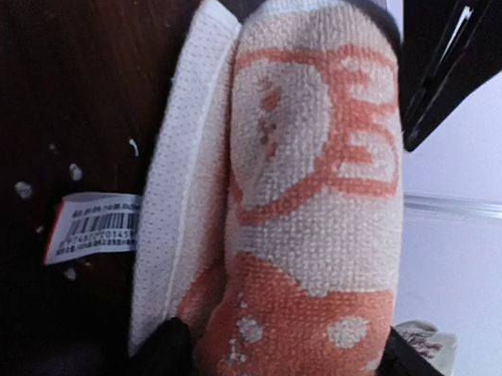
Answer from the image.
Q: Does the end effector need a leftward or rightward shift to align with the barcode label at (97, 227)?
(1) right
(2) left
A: (2) left
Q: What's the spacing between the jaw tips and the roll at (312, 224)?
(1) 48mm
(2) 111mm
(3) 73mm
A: (1) 48mm
